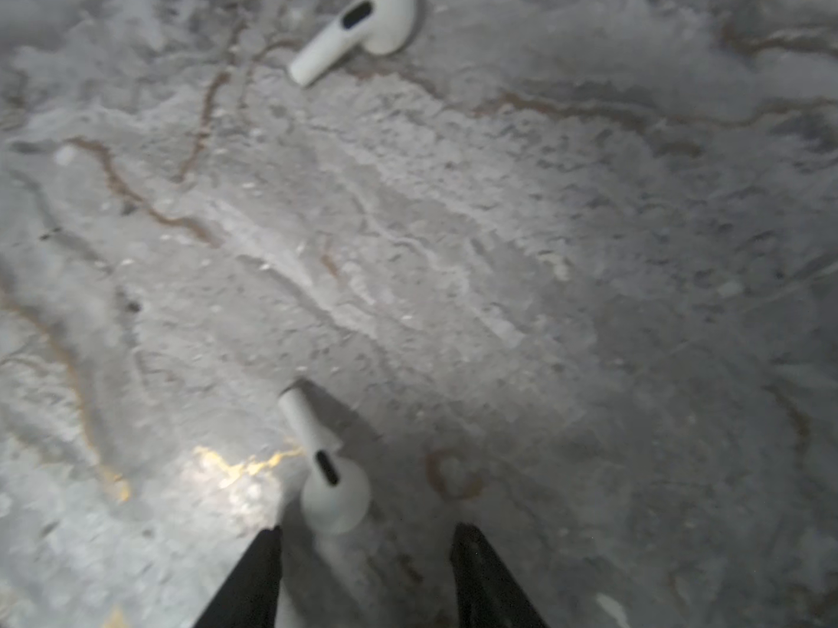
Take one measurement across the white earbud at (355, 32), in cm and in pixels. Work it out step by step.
Actual span ≈ 1.3 cm
Edge pixels: (336, 16), (379, 54)
Span in the image = √((379 − 336)² + (54 − 16)²) = 57 px
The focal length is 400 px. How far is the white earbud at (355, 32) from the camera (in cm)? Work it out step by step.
Distance = focal length × actual span / span in the image = 400 × 1.3 / 57 = 9.1 cm
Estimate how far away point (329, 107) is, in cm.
9.9
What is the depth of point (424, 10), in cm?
9.8
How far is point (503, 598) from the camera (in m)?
0.071
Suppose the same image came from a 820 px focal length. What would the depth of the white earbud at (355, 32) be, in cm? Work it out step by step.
Distance = focal length × actual span / span in the image = 820 × 1.3 / 57 = 18.7 cm
